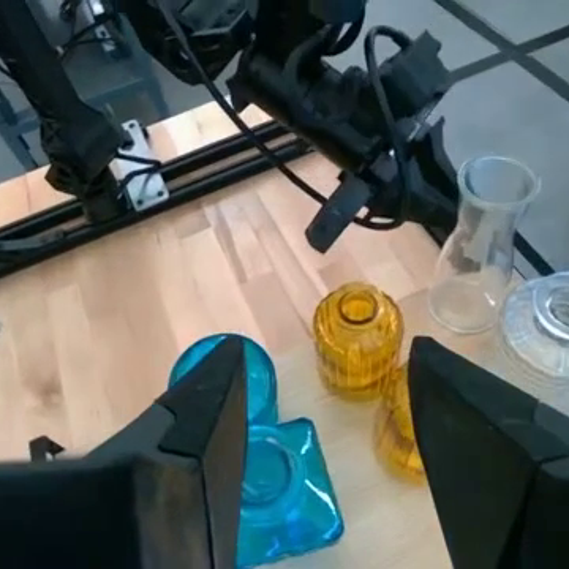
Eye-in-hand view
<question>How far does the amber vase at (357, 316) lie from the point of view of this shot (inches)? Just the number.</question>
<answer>13.0</answer>
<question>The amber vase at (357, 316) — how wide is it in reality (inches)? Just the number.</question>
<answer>2.2</answer>
